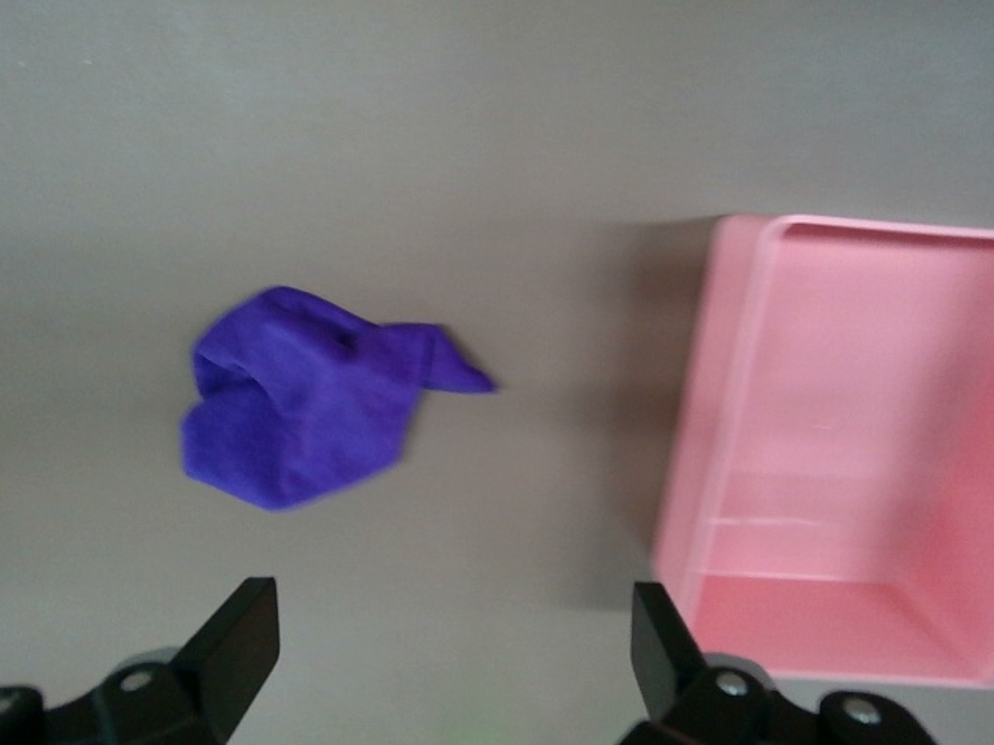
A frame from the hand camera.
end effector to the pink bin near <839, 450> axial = 0.30 meters
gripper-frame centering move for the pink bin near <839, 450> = Right by 0.28 meters, then down by 0.04 meters
